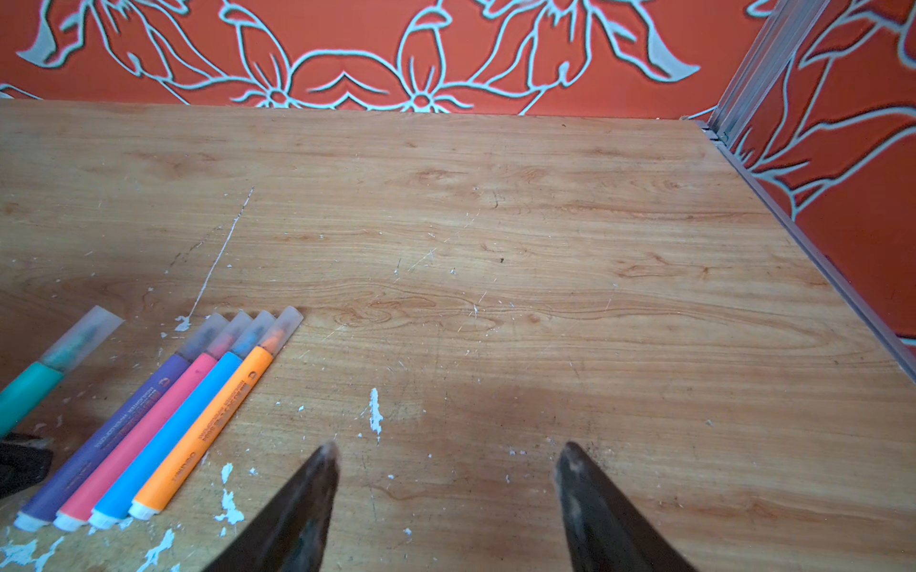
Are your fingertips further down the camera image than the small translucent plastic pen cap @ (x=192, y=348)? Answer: yep
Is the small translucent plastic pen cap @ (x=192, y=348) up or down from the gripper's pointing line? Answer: down
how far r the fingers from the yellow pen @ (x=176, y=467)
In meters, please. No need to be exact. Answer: 0.18 meters
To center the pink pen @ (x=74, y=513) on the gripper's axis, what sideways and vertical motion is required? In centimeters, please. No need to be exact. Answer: left: 20 centimeters; down: 9 centimeters
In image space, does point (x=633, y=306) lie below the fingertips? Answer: nope
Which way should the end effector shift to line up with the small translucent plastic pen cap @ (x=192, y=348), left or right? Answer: left
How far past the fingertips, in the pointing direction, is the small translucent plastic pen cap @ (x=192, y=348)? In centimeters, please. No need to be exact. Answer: 13 centimeters
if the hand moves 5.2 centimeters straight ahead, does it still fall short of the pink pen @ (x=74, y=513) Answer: nope
